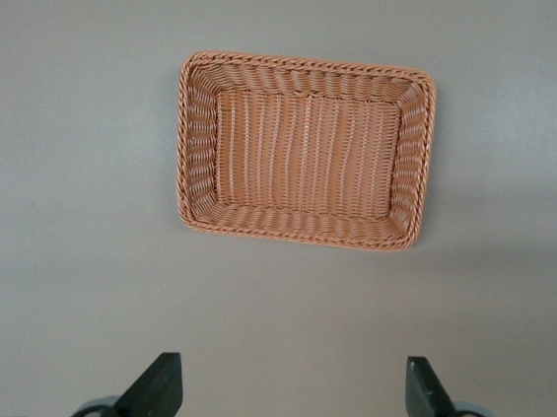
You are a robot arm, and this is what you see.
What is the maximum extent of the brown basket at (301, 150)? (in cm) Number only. 34.3
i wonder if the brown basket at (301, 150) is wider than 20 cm yes
